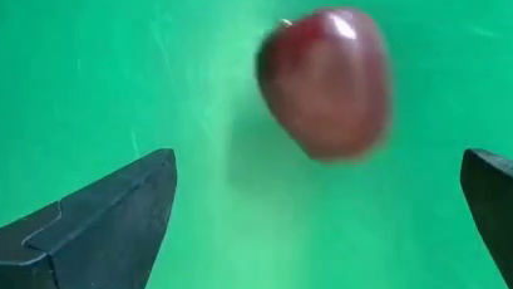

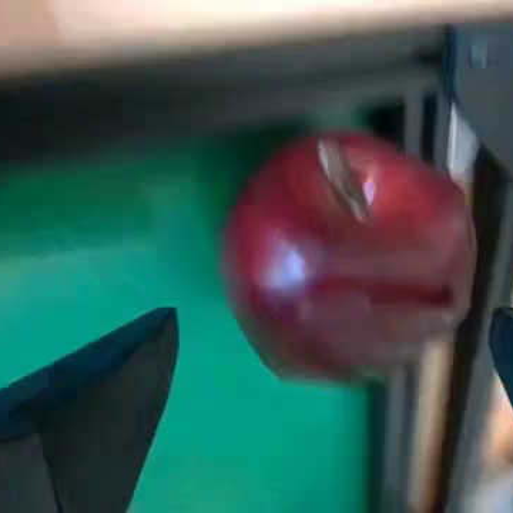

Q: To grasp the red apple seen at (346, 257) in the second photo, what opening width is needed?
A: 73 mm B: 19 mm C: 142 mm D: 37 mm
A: A
